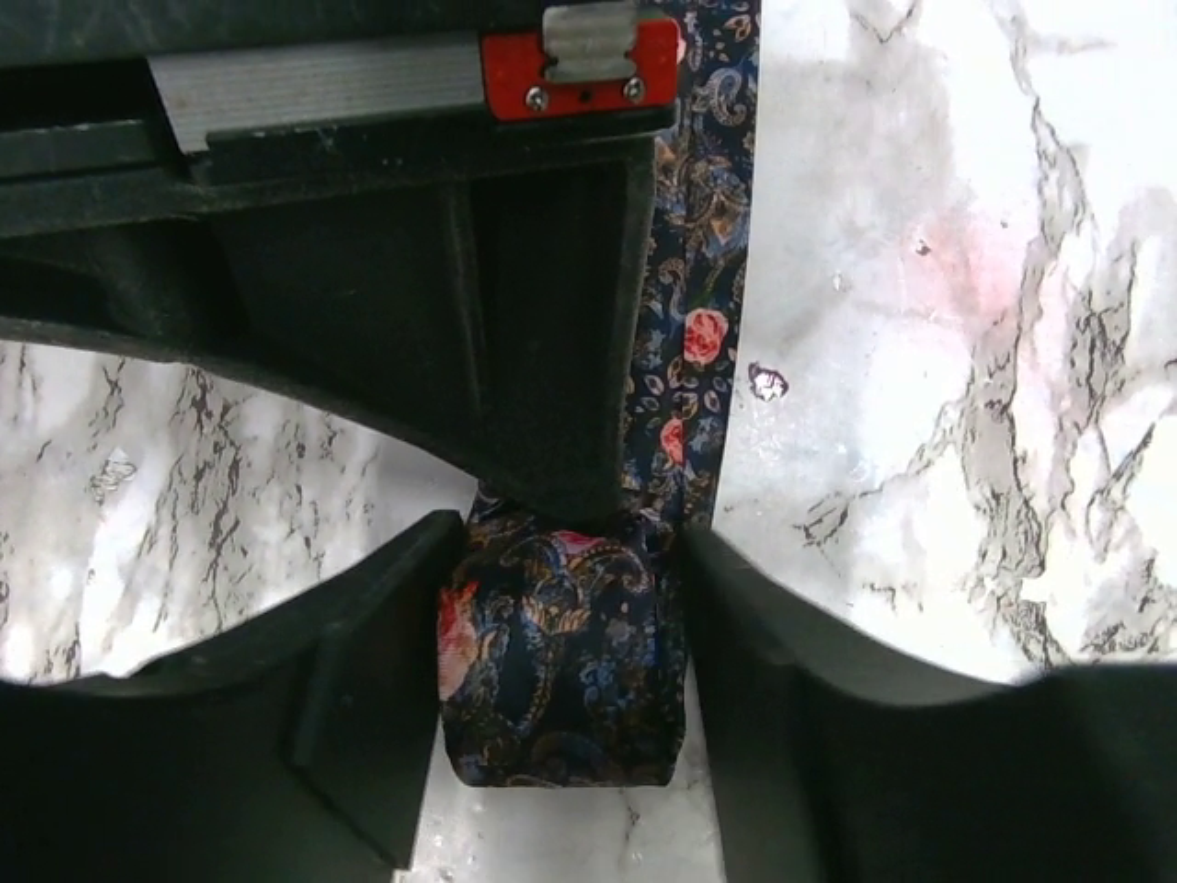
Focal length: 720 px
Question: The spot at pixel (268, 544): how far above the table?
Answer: It's 0.0 cm up.

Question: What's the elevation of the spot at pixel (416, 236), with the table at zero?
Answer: It's 6.5 cm up.

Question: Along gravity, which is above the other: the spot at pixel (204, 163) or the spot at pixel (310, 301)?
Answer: It's the spot at pixel (204, 163).

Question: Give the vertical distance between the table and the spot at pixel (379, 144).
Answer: Its height is 8.8 cm.

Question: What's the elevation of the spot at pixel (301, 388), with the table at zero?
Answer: Its height is 5.3 cm.

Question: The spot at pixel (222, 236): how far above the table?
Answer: Its height is 6.6 cm.

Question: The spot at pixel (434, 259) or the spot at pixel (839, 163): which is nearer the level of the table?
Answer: The spot at pixel (839, 163) is lower.

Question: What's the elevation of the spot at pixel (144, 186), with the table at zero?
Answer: Its height is 8.4 cm.

